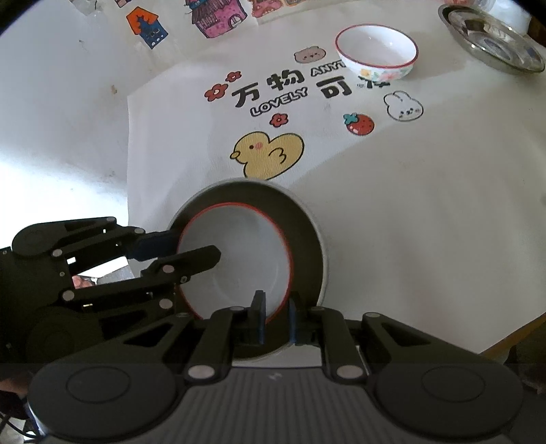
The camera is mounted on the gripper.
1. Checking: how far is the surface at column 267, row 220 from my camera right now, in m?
Roughly 0.160 meters from the viewpoint.
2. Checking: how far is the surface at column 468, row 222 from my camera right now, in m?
Roughly 0.170 meters from the viewpoint.
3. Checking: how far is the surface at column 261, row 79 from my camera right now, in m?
Roughly 0.262 meters from the viewpoint.
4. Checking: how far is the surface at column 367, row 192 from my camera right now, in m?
Roughly 0.201 meters from the viewpoint.
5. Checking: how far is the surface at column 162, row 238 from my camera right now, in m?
Roughly 0.168 meters from the viewpoint.
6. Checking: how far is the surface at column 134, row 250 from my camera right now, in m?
Roughly 0.155 meters from the viewpoint.
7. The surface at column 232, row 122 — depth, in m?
It's roughly 0.257 meters from the lens.
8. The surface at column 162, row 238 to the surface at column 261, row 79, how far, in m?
Estimated: 0.221 meters.
